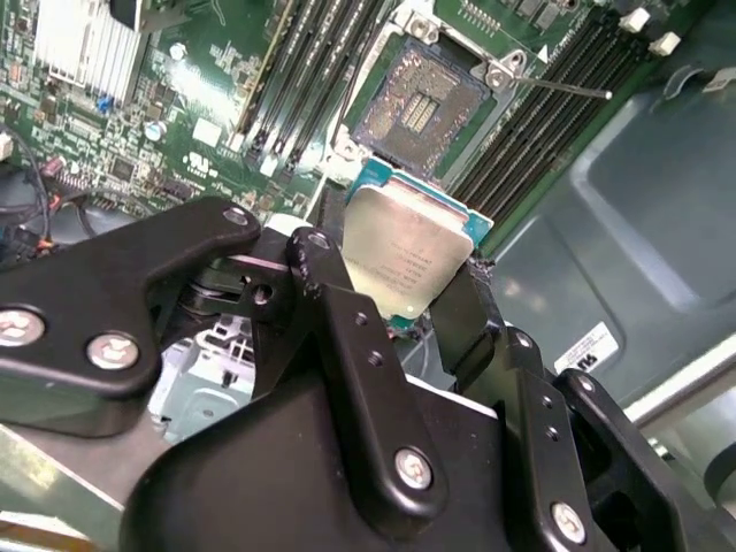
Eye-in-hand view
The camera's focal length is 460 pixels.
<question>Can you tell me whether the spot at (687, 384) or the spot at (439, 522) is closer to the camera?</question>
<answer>spot at (439, 522)</answer>
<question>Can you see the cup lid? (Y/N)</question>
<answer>N</answer>
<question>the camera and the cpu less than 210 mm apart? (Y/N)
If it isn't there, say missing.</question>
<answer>Y</answer>
